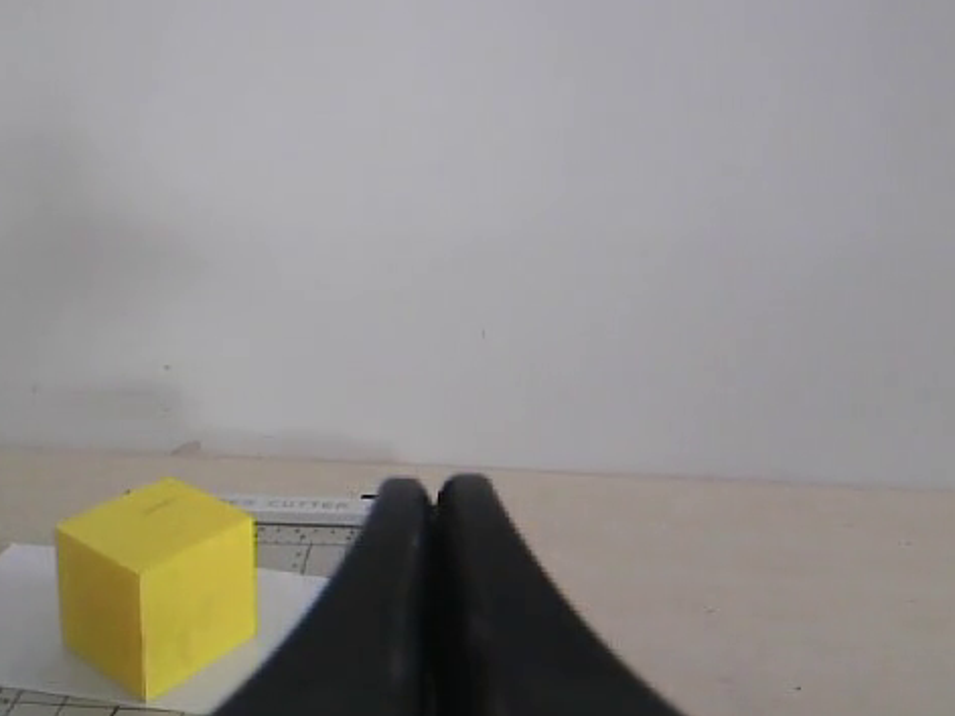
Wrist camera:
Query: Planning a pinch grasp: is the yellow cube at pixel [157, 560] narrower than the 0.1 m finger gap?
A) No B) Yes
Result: B) Yes
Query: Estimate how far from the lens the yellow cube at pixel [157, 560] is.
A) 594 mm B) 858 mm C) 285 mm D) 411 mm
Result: D) 411 mm
